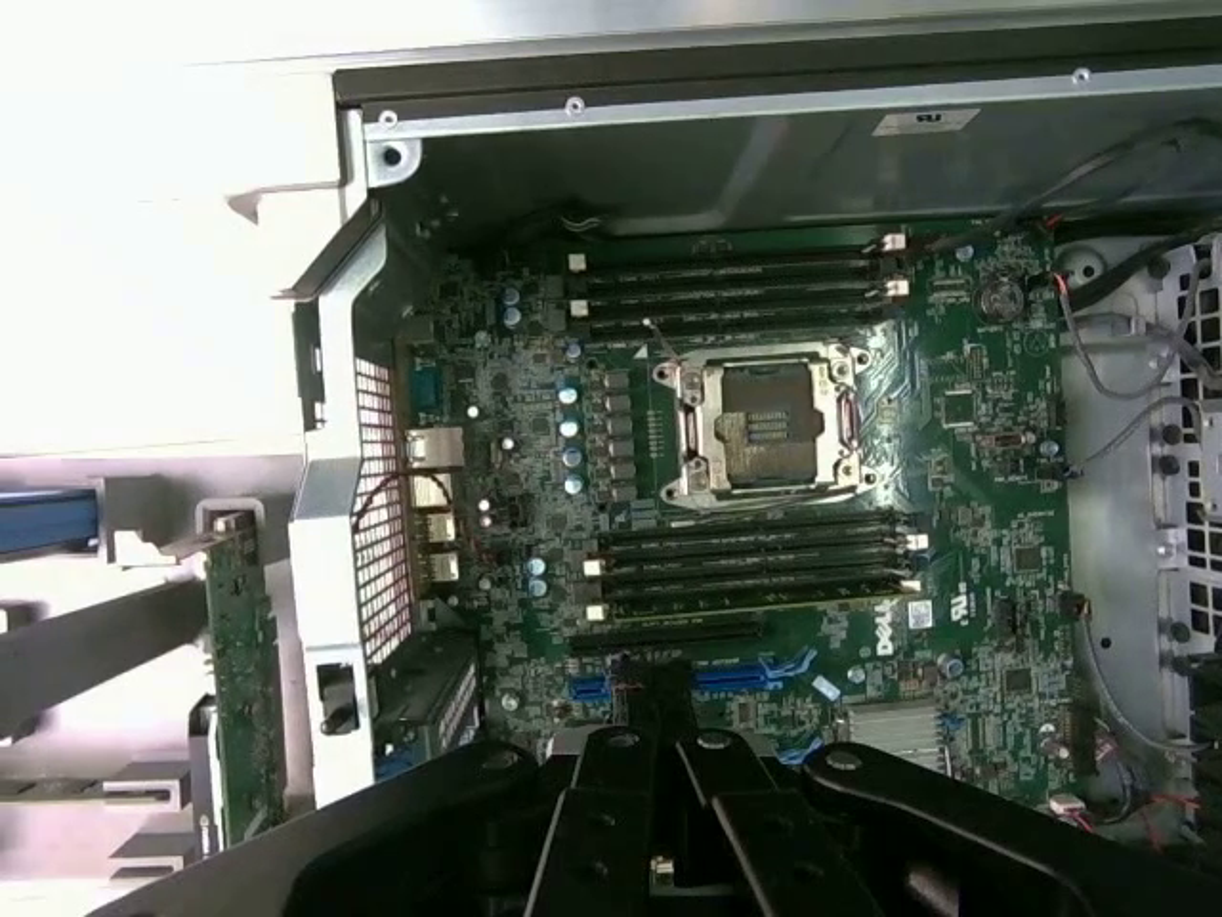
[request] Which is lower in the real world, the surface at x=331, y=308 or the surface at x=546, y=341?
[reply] the surface at x=546, y=341
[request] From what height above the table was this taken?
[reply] about 36.6 centimeters
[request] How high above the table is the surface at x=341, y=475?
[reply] about 15.5 centimeters
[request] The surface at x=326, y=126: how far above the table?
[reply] about 16.9 centimeters
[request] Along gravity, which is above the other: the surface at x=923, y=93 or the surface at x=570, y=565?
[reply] the surface at x=923, y=93
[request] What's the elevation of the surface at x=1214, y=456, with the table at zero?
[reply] about 3.0 centimeters
